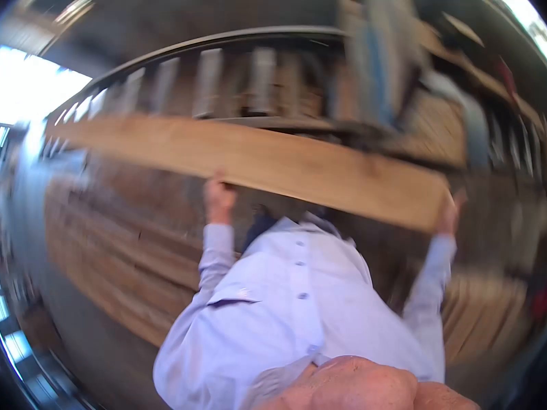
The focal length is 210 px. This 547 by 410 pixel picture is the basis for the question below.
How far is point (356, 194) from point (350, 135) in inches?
8.36

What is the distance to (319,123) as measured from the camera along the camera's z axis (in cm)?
58.7

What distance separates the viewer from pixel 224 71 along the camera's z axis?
625 mm

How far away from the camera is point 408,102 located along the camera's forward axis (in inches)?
14.04

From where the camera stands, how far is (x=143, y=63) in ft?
2.092

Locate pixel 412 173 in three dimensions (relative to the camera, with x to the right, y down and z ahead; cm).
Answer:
(38.7, -8.3, 48.5)

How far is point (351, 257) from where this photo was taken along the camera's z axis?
0.398m

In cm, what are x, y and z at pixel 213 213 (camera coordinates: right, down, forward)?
(-16.1, 2.3, 54.8)

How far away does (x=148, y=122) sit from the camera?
653 mm

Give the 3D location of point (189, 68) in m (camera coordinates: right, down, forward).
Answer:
(-0.321, -0.515, 0.625)

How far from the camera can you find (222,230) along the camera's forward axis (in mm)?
542

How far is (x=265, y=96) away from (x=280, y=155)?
233 mm

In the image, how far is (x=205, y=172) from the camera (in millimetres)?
578

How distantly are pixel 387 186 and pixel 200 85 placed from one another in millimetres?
686

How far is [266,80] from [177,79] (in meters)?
0.347

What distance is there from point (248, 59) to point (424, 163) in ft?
2.313

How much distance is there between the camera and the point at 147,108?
2.146ft
